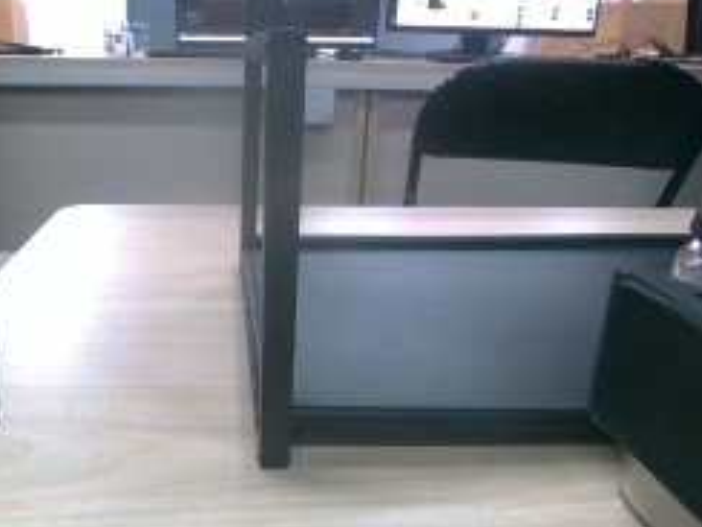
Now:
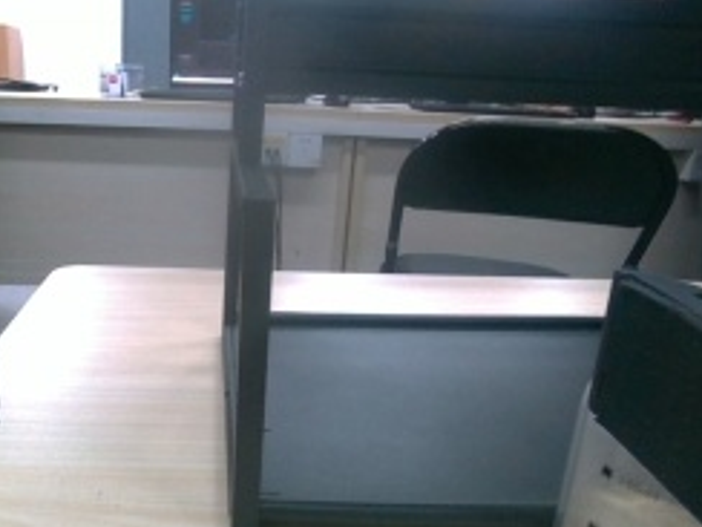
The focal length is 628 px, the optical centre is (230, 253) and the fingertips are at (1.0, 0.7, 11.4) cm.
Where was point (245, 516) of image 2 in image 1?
[275, 428]
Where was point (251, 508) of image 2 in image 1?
[282, 419]
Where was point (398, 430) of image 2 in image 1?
[440, 341]
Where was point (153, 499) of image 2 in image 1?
[171, 415]
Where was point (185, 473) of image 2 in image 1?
[206, 389]
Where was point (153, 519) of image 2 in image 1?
[172, 434]
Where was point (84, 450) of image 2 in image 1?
[93, 370]
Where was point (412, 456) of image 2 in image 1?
[458, 365]
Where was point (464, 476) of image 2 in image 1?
[517, 383]
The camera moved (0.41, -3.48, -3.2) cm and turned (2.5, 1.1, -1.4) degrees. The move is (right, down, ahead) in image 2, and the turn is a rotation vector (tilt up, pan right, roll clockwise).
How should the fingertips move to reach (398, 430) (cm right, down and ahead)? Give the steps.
Match in image 1: (440, 341)
Lens distortion: small
Without the rotation = (440, 341) rotated by (-2.5, -1.1, 1.4) degrees = (426, 373)
Disparity in y = 373 - 430 = -57 px
Pixels from centre = 373 - 253 = 120 px
Depth = (focal length * move down - pixels from centre * move ahead) / disparity = (628 * (-3.48) - 120 * (-3.2)) / (-57) = (-2185.44 - (-384)) / (-57) = -1801.44 / (-57) = 31.6 cm
Right of the camera = (x - centre x) * depth / focal length = (398 - 230) * 31.6 / 628 = 8.5 cm
Down from the camera = (y - centre y) * depth / focal length = (430 - 253) * 31.6 / 628 = 8.9 cm
From the fingertips = (right, down, depth) - fingertips = (8.5, 8.9, 31.6) - (1.0, 0.7, 11.4) = (7.5, 8.2, 20.2) cm
Would the fingertips close on that exact spot? no
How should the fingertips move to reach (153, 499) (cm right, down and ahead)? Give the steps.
Match in image 1: (171, 415)
Lens distortion: small
Without the rotation = (171, 415) rotated by (-2.5, -1.1, 1.4) degrees = (154, 443)
Disparity in y = 443 - 499 = -56 px
Pixels from centre = 443 - 253 = 190 px
Depth = (focal length * move down - pixels from centre * move ahead) / disparity = (628 * (-3.48) - 190 * (-3.2)) / (-56) = (-2185.44 - (-608)) / (-56) = -1577.44 / (-56) = 28.2 cm
Right of the camera = (x - centre x) * depth / focal length = (153 - 230) * 28.2 / 628 = -3.5 cm
Down from the camera = (y - centre y) * depth / focal length = (499 - 253) * 28.2 / 628 = 11.0 cm
From the fingertips = (right, down, depth) - fingertips = (-3.5, 11.0, 28.2) - (1.0, 0.7, 11.4) = (-4.5, 10.3, 16.8) cm
Would the fingertips close on that exact spot? no
